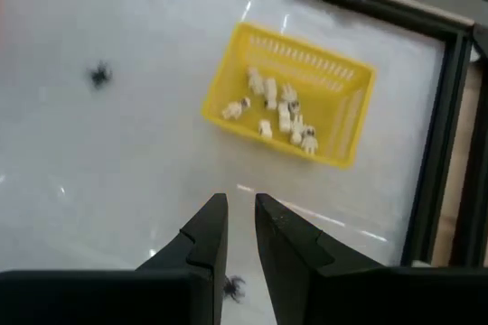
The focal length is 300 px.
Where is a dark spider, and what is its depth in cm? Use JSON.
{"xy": [232, 290], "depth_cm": 30.6}
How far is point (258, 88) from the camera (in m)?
0.335
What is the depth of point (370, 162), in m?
0.338
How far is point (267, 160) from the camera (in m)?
0.334
